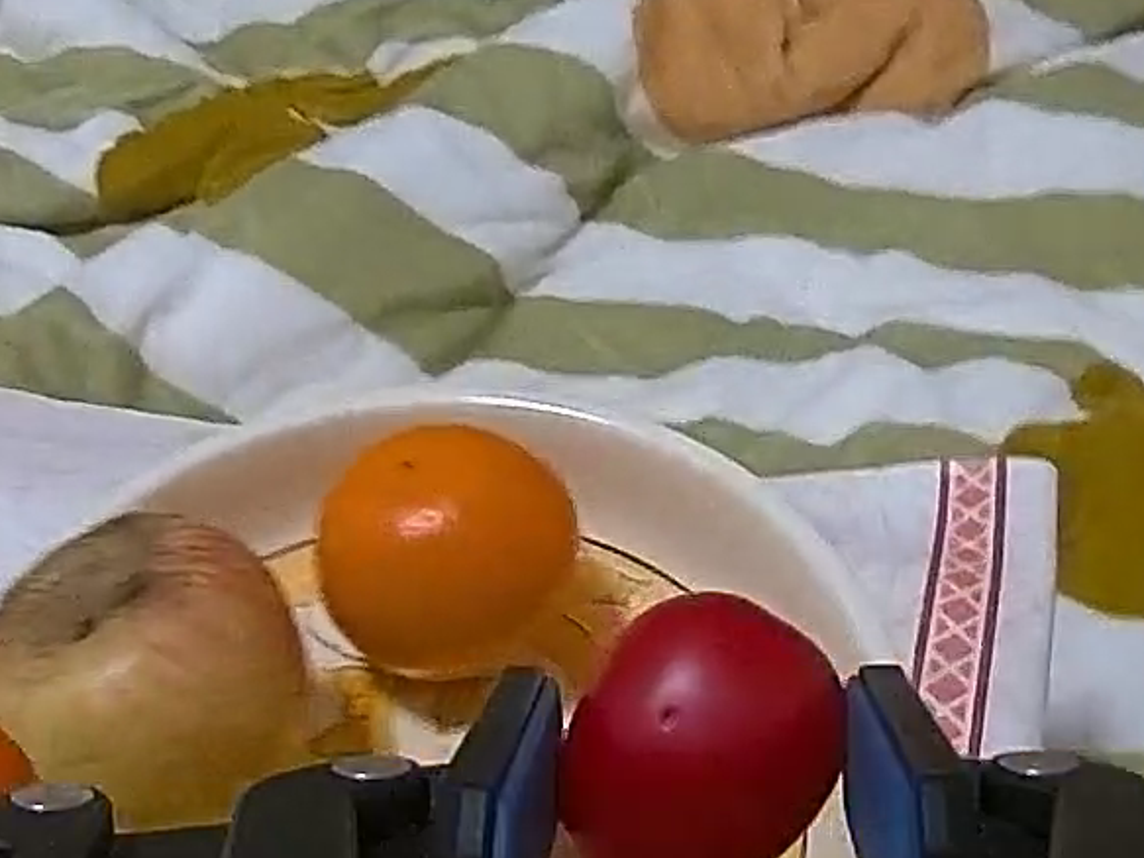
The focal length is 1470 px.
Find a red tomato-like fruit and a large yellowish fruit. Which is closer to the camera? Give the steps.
Red tomato-like fruit: pixel (709, 737), depth ≈ 13.5 cm
Large yellowish fruit: pixel (142, 656), depth ≈ 25.3 cm
Compare the depths: 13.5 < 25.3
Closer to the camera: red tomato-like fruit
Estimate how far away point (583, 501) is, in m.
0.351
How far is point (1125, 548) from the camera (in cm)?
48.9
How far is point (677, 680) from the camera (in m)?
0.139
